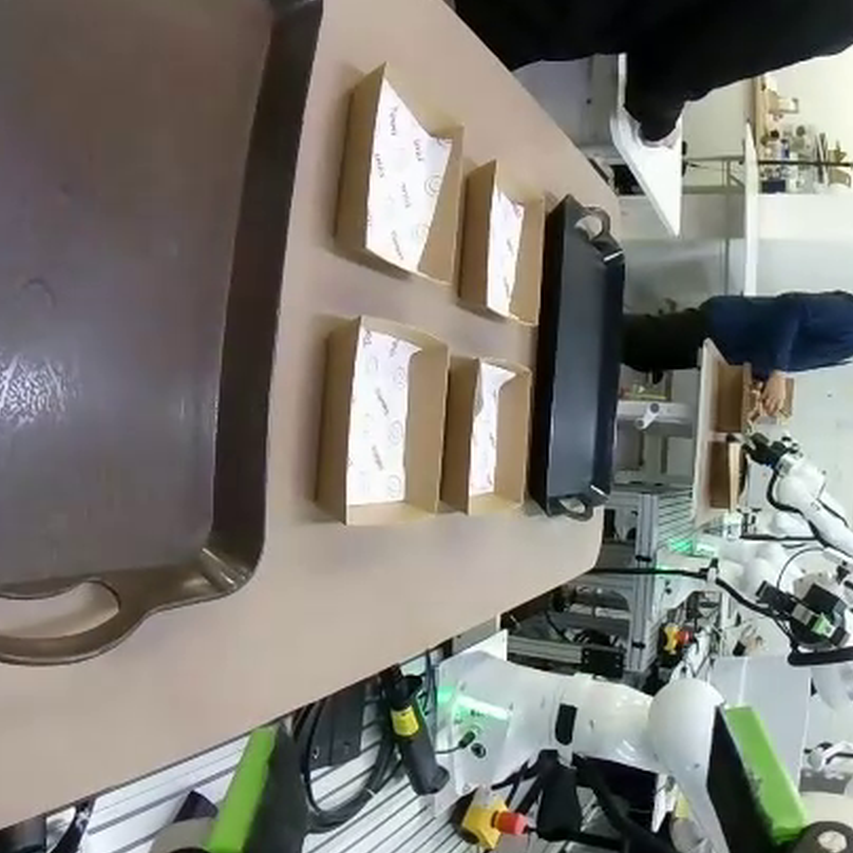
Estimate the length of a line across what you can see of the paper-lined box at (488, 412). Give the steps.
Real size ≈ 15.3 cm
Opposite edges: (481, 511), (492, 359)
Size in pixels = √((492 − 481)² + (511 − 359)²) = 152 px
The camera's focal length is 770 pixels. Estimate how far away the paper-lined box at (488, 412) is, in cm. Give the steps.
Distance = focal length × real size / size in pixels = 770 × 15.3 / 152 = 77.5 cm
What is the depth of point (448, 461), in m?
0.69
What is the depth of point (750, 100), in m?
4.06
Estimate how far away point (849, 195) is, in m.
3.89
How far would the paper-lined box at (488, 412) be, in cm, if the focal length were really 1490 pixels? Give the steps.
Distance = focal length × real size / size in pixels = 1490 × 15.3 / 152 = 150.0 cm
